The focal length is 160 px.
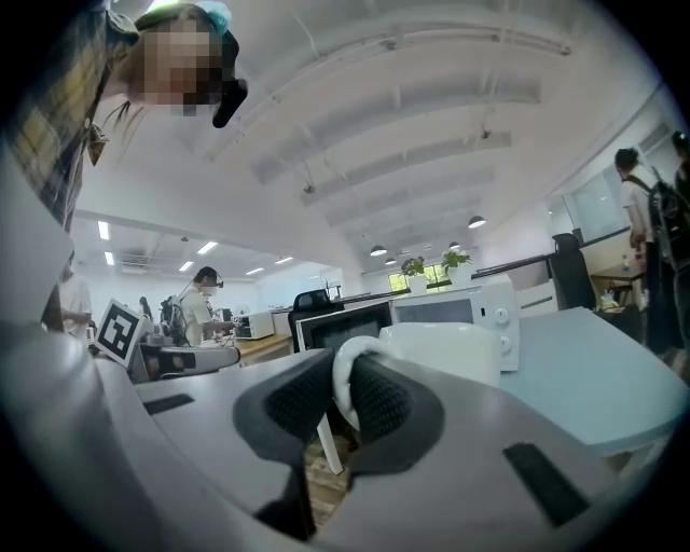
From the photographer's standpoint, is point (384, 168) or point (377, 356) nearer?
point (377, 356)

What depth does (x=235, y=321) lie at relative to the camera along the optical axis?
1508 millimetres

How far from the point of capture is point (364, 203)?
14.356ft

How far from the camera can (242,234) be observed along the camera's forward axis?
2561mm

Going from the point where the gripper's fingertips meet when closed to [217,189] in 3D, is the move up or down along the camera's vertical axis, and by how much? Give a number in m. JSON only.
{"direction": "up", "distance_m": 1.403}

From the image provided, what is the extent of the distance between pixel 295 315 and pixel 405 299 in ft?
3.673

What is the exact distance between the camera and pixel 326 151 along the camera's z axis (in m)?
2.602

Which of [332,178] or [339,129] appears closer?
[339,129]

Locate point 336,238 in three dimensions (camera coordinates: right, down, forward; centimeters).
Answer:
(-31.5, -114.5, 550.0)

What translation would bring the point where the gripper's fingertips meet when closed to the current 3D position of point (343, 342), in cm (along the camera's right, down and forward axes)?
(-0.2, 17.8, 40.2)

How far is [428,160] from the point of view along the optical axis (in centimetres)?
290.7

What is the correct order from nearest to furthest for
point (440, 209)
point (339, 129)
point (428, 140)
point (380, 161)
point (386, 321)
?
point (386, 321)
point (339, 129)
point (428, 140)
point (380, 161)
point (440, 209)

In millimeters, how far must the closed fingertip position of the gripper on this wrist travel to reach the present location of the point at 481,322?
489

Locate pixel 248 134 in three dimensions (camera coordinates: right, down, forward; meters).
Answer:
(-1.468, -2.078, 1.785)

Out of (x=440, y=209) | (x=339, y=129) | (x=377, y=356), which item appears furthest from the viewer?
(x=440, y=209)

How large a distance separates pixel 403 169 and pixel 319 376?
4.206 m

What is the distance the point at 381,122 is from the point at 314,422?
10.481 feet

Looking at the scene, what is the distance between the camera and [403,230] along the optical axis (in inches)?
210.86

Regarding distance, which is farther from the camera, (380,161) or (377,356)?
(380,161)

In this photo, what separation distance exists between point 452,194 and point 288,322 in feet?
16.515

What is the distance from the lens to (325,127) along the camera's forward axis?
2.075 meters

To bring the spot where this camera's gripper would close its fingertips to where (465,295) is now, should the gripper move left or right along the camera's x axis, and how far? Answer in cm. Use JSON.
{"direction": "right", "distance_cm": 35.9}

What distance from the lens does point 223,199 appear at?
219.6cm

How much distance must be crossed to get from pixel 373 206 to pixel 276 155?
114.87 inches

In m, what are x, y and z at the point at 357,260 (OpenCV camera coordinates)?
(0.434, -0.452, 6.197)

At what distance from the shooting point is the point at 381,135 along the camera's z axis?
2.388 meters

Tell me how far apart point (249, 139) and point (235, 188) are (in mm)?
879
